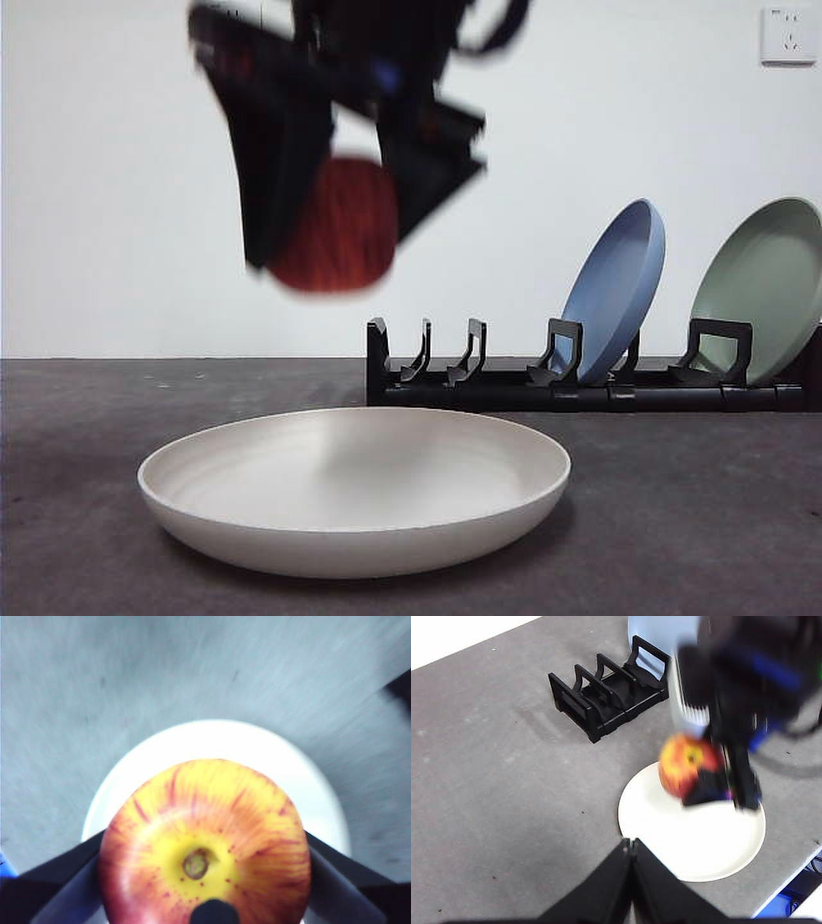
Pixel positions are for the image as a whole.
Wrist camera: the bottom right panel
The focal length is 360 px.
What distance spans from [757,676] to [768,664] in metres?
0.013

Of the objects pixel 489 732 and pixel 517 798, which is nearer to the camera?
pixel 517 798

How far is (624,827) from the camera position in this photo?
49.5 centimetres

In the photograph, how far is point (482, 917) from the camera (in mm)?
446

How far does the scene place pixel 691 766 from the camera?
1.080ft

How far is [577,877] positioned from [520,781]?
192 mm

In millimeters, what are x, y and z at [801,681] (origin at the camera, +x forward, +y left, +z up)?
(258, -135, 65)

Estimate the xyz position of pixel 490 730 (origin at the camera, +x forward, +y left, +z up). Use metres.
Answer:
(0.651, 0.225, 0.071)

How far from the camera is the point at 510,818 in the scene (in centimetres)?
53.2

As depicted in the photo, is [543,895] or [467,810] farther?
[467,810]

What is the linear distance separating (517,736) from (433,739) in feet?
0.481

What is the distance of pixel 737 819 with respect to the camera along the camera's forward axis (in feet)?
1.621

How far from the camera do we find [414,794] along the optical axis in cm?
57.2

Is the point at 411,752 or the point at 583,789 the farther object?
the point at 411,752

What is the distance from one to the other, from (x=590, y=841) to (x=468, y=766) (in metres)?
0.255

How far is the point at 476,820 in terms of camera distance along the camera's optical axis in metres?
0.534

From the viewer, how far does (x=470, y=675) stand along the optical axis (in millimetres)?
753
